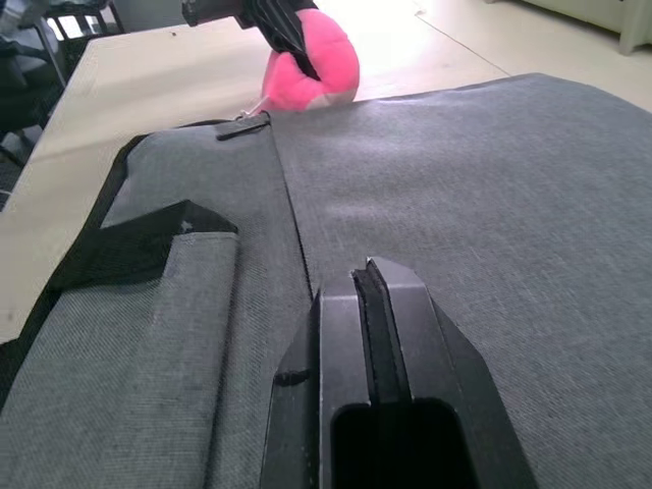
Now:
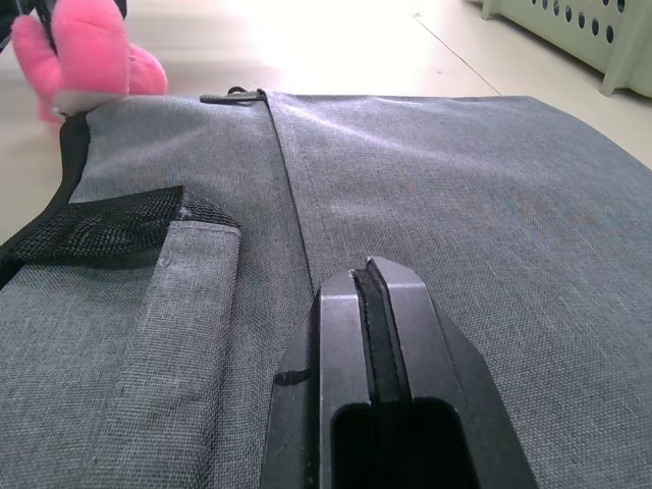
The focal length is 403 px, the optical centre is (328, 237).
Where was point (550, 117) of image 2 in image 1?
[556, 88]
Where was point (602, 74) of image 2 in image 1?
[618, 34]
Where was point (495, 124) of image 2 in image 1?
[498, 105]
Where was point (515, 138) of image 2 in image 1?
[519, 114]
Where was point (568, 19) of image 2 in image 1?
out of view
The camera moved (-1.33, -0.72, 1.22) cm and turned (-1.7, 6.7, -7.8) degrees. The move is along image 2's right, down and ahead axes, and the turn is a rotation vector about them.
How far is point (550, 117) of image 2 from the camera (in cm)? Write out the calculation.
Same point in image 1: (556, 88)
Lens distortion: small
Without the rotation = (556, 88) rotated by (1.7, -6.7, 7.8) degrees = (517, 111)
Parallax in x = 517 - 550 = -33 px
Pixels from centre = 517 - 328 = 189 px
Depth = (focal length * move right - pixels from centre * move ahead) / parallax = (403 * (-1.33) - 189 * 1.22) / (-33) = (-535.99 - 230.58) / (-33) = -766.57 / (-33) = 23.2 cm
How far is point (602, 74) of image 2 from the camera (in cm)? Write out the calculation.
Same point in image 1: (618, 34)
Lens distortion: small
Without the rotation = (618, 34) rotated by (1.7, -6.7, 7.8) degrees = (578, 71)
Parallax in x = 578 - 602 = -24 px
Pixels from centre = 578 - 328 = 250 px
Depth = (focal length * move right - pixels from centre * move ahead) / parallax = (403 * (-1.33) - 250 * 1.22) / (-24) = (-535.99 - 305) / (-24) = -840.99 / (-24) = 35.0 cm
